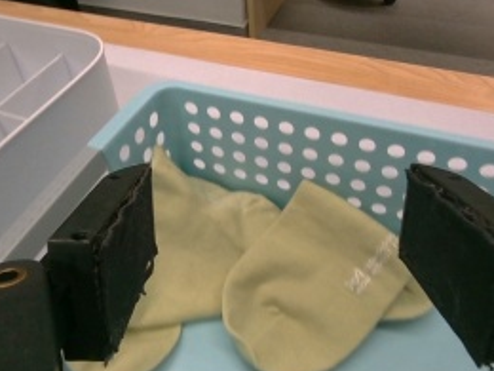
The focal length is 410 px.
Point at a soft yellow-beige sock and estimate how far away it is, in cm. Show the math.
Location: (318, 282)
Edges: (251, 361), (369, 217)
Span in pixels = √((369 - 251)² + (361 - 217)²) = 186 px
Physical span ≈ 9.7 cm
Depth = focal length · physical span / span in pixels = 410 · 9.7 / 186 = 21.4 cm
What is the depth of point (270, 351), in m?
0.206
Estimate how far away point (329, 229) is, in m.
0.234
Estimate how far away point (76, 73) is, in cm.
33.3
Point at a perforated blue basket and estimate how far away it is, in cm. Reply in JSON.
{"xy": [259, 143], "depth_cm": 24.8}
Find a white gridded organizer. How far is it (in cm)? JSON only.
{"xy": [0, 124], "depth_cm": 28.8}
